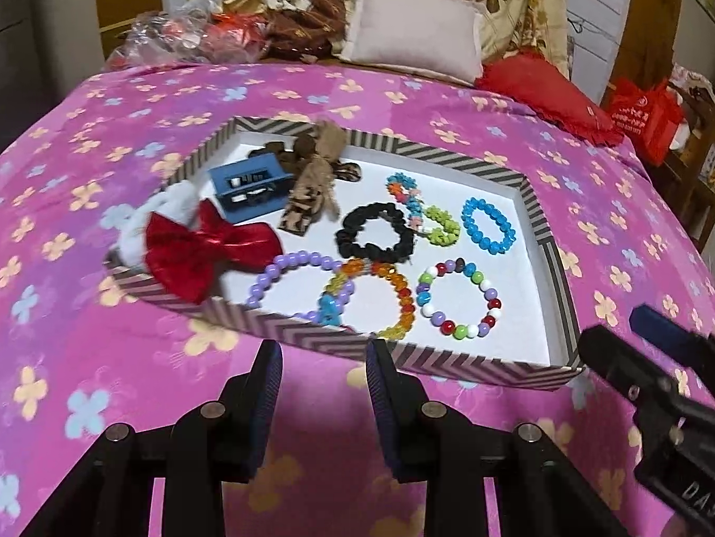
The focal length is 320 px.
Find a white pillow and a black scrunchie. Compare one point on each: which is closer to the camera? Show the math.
White pillow: at (402, 26), depth ≈ 70.2 cm
Black scrunchie: at (352, 224), depth ≈ 25.6 cm
Depths: 25.6 < 70.2
Closer to the camera: black scrunchie
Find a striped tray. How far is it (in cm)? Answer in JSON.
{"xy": [256, 321], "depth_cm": 17.9}
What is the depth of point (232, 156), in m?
0.33
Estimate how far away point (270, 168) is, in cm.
27.6
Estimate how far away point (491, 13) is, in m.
0.70
